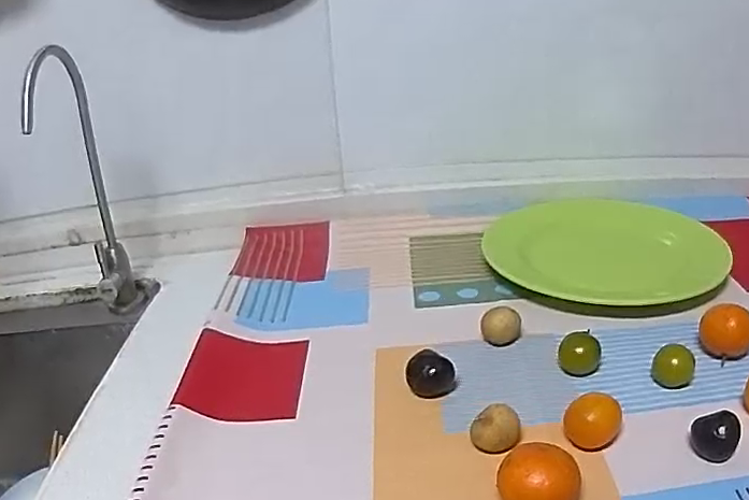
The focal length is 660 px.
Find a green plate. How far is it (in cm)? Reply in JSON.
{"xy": [567, 250], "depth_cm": 59.1}
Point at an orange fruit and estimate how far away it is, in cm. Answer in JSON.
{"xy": [537, 473], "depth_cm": 30.7}
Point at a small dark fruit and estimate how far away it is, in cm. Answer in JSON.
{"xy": [717, 434], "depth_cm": 34.1}
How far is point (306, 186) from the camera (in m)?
0.646
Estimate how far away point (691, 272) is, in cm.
53.2
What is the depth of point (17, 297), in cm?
59.2
